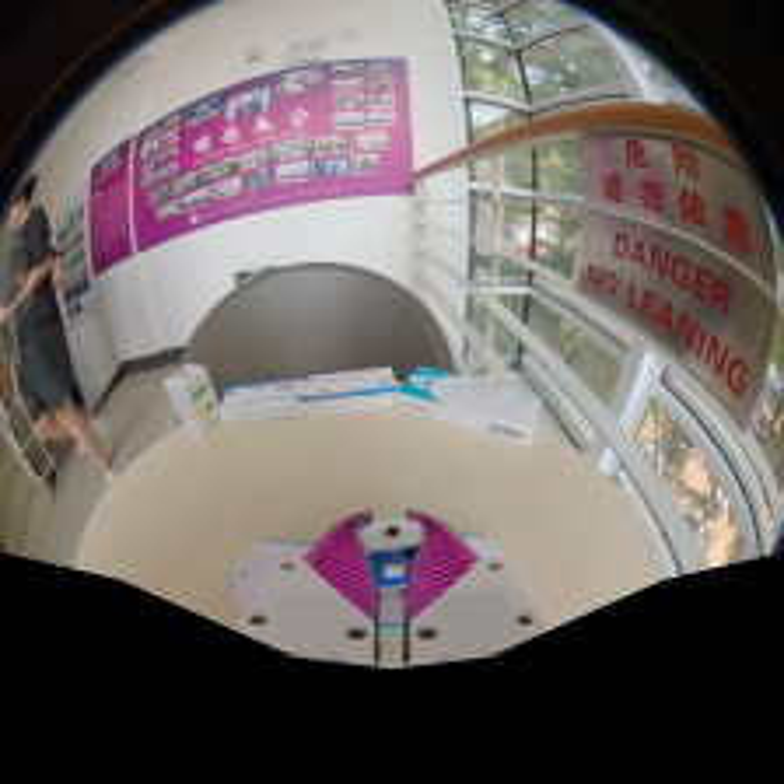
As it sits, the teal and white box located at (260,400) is 0.6 in tall.
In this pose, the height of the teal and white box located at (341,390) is 0.7 in.
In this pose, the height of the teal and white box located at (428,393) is 1.0 in.
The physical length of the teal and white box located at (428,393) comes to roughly 6.0 in.
